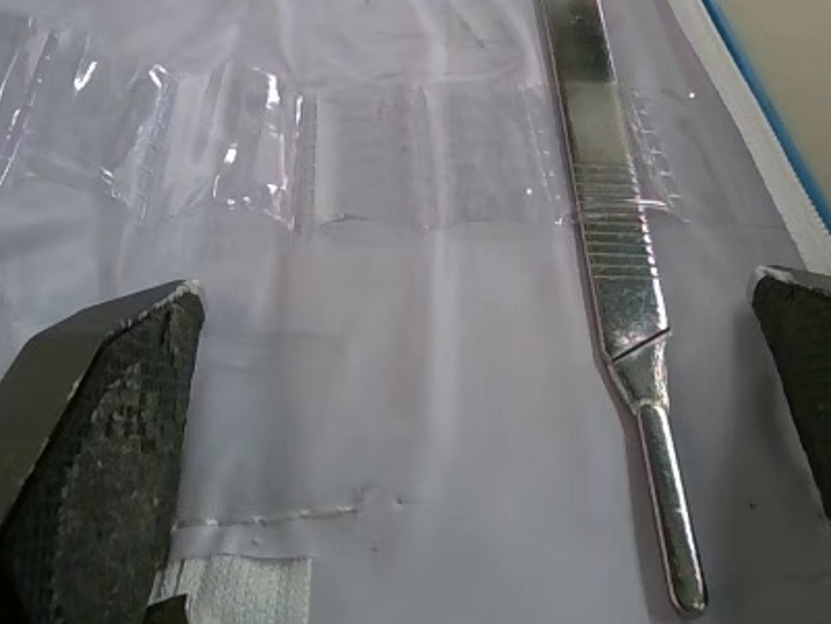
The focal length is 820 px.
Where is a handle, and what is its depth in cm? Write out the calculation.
Location: (684, 575)
Edge pixels: (650, 403), (693, 617)
Size in the image = √((693 − 650)² + (617 − 403)²) = 218 px
Actual size ≈ 2.3 cm
Depth = focal length × actual size / size in the image = 820 × 2.3 / 218 = 8.7 cm
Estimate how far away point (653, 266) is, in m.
0.11
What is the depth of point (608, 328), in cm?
10.1
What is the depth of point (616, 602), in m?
0.08
